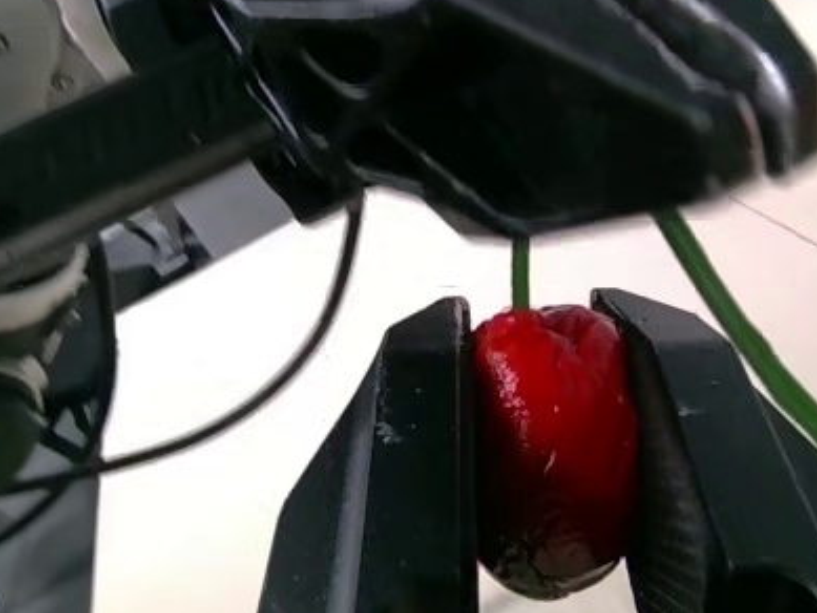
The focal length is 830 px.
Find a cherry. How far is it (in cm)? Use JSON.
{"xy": [557, 454], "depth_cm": 7.2}
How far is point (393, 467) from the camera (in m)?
0.06
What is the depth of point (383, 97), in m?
0.08
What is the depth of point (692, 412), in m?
0.07
